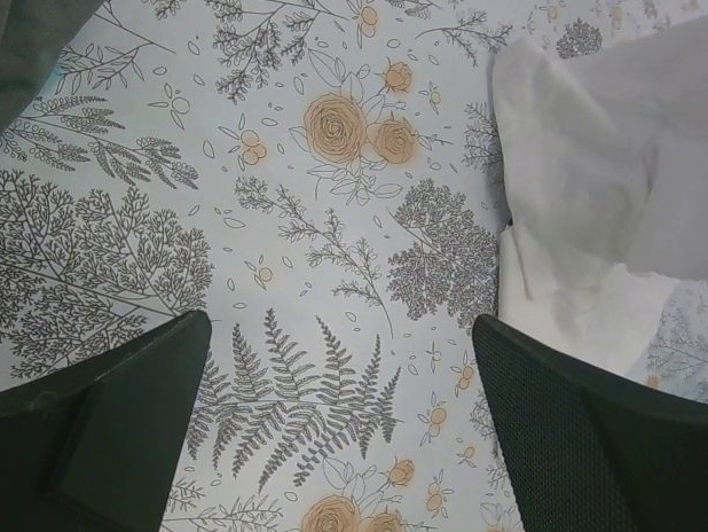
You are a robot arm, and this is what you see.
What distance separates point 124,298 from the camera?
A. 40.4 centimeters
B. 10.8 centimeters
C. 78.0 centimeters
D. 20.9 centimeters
D
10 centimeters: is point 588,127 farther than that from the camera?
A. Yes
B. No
A
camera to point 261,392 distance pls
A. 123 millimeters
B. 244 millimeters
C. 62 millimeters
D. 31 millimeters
B
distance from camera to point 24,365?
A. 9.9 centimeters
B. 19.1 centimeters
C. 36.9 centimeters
B
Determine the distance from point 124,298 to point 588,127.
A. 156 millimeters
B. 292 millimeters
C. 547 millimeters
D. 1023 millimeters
B
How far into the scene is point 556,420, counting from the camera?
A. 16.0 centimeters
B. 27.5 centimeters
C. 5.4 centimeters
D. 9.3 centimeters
D
